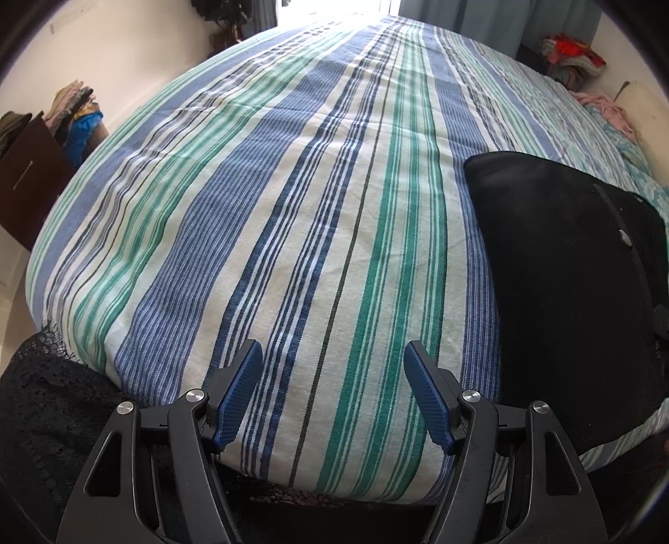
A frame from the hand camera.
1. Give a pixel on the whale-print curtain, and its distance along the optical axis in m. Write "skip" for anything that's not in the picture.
skip
2. Camera distance of the surface at x=492, y=279?
I'd estimate 0.149 metres.
3. How far is the striped bed cover at x=292, y=188 from where the picture was taken? Write "skip" for anything that's not in the picture.
0.182 metres or so.
